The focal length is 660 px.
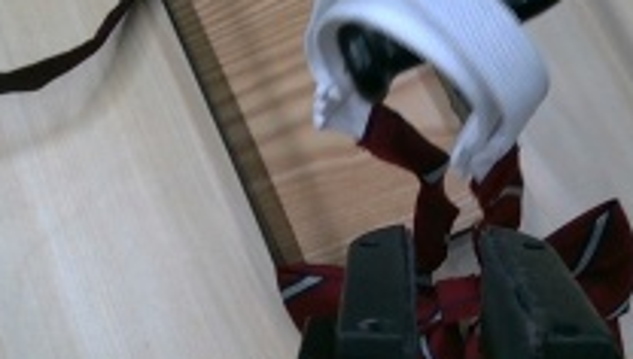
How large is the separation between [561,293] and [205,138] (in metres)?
0.246

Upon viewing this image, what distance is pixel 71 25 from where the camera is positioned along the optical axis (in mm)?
332

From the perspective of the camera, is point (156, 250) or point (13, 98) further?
point (13, 98)

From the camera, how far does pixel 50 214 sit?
1.007 ft

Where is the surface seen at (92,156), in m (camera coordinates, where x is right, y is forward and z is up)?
(-0.101, 0.313, 0.010)

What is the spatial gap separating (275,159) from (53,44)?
125 millimetres

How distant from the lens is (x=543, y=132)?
29.3 centimetres

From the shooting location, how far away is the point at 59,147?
0.315 metres

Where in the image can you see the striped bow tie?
(604, 266)

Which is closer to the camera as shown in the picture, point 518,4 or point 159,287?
point 518,4

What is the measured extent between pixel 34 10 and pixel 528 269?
31.2 centimetres

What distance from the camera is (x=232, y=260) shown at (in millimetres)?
293

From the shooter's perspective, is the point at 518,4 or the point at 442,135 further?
the point at 442,135

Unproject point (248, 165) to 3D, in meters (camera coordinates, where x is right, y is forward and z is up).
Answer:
(-0.029, 0.294, 0.005)

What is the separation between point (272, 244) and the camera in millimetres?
279

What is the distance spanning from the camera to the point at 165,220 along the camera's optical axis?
0.987 feet

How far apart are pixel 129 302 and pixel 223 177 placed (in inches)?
2.67

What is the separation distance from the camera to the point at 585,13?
0.307m
